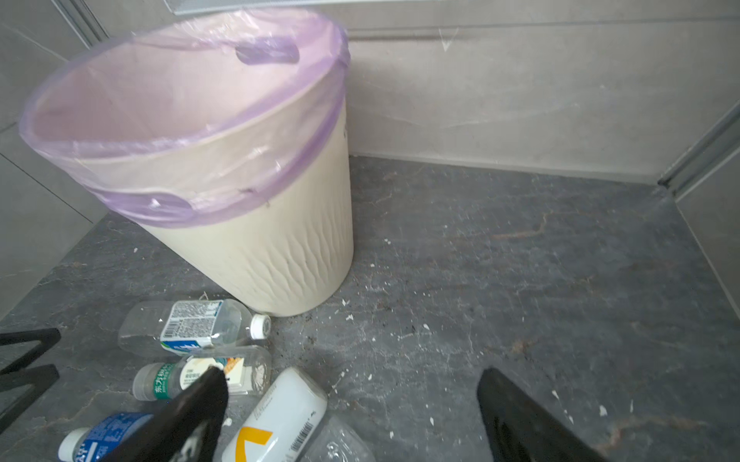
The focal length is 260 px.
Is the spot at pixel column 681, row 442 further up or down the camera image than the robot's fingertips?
Down

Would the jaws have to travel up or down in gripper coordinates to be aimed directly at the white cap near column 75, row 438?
Down

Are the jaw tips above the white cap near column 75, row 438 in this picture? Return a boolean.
True

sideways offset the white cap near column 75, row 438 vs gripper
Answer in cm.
Left: 31.3 centimeters

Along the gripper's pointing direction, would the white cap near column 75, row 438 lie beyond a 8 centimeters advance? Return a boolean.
True

